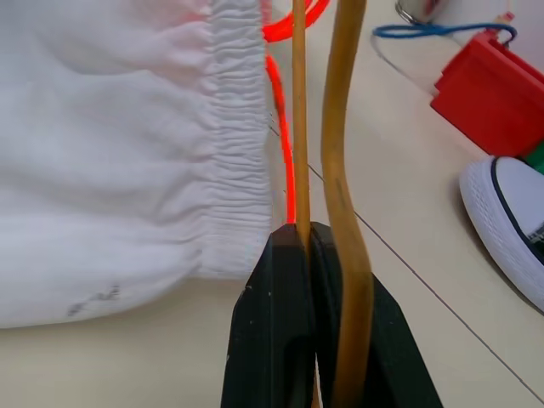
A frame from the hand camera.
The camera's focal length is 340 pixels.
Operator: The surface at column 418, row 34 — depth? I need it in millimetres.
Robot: 453 millimetres
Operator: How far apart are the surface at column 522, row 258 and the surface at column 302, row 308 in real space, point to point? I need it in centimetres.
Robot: 24.2 centimetres
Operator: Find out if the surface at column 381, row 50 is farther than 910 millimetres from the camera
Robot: no
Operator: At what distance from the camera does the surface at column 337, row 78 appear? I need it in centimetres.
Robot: 5.6 centimetres
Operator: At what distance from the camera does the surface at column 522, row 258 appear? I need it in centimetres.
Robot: 23.3 centimetres
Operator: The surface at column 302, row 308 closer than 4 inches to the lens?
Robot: yes
